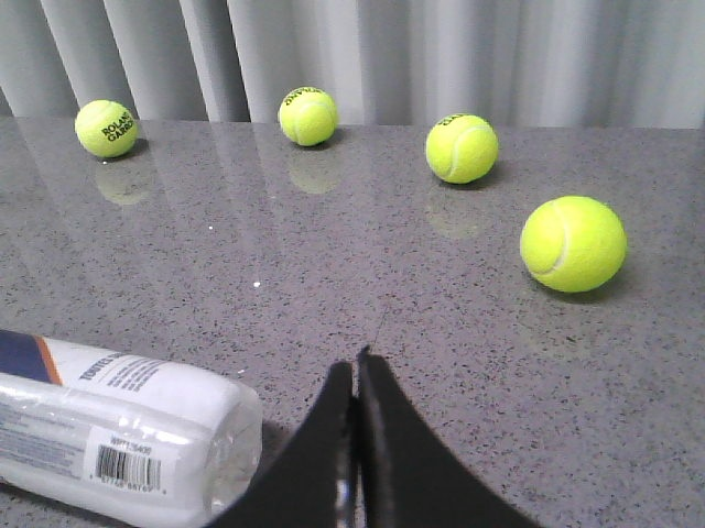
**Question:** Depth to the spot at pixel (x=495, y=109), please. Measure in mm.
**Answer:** 668

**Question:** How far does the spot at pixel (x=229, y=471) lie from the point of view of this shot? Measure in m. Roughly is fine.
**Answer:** 0.25

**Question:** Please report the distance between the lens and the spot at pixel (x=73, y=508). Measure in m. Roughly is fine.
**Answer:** 0.28

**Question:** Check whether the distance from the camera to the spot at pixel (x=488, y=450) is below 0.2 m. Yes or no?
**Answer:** No

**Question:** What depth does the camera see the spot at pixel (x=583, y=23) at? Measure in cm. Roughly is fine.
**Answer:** 57

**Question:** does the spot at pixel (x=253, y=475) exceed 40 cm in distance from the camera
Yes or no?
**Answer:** No

